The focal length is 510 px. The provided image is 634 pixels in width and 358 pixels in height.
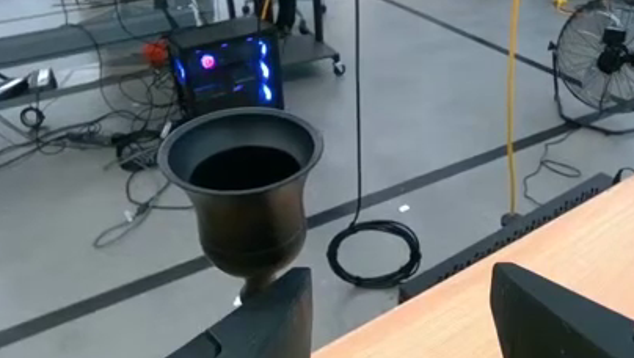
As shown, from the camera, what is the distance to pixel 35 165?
236.8 cm

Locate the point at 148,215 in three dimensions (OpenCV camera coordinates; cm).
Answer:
(-65.0, 14.5, 201.2)

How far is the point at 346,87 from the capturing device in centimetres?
288.6

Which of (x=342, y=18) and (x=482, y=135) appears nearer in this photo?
(x=482, y=135)

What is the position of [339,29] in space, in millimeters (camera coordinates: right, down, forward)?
(165, -1041, 3564)

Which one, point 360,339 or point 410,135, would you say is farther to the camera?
point 410,135

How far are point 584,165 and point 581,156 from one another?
0.075 m

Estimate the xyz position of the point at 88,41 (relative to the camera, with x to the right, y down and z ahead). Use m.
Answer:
(-0.965, -0.582, 2.234)

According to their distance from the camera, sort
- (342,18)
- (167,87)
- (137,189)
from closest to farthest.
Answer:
(137,189) < (167,87) < (342,18)

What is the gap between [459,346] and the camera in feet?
0.847

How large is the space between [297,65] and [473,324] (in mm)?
2730

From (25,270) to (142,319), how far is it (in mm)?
527

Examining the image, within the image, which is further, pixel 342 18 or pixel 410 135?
pixel 342 18

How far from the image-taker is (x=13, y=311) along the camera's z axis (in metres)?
1.653

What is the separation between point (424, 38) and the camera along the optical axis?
3.468 m

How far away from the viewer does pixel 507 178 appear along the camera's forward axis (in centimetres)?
208.3

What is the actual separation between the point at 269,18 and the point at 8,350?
78.76 inches

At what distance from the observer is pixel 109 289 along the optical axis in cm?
170.7

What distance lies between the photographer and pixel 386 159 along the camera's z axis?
225.2 centimetres

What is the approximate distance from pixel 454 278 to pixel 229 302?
1.412 m

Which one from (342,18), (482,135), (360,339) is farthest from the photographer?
(342,18)

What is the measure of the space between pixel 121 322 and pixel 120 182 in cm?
78.8

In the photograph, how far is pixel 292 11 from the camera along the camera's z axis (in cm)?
298.0
